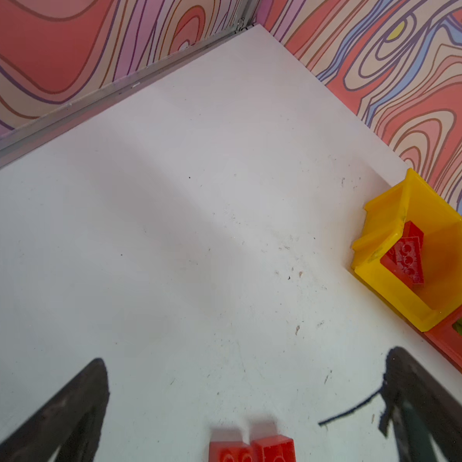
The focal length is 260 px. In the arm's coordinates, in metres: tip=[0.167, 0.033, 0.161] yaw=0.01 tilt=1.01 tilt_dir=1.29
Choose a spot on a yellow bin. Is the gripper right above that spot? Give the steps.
Yellow bin: pixel (445, 256)
Going straight down, the gripper lands at: (145, 373)
Error right in the picture ≈ 0.394 m
Error up in the picture ≈ 0.136 m
Picture right, in the arm's axes = (cos(yaw), sin(yaw)) = (cos(0.01), sin(0.01)) = (1.000, 0.010)
Picture up, in the arm's axes = (-sin(yaw), cos(yaw)) = (-0.010, 1.000)
Move = error right · picture right + error up · picture up = 0.394 · (1.000, 0.010) + 0.136 · (-0.010, 1.000) = (0.393, 0.140) m
New position = tip + move = (0.167, 0.033) + (0.393, 0.140) = (0.560, 0.173) m
Distance to move = √(0.393² + 0.140²) = 0.417 m
Lined up (within 0.02 m)? 0.417 ≥ 0.02, so no
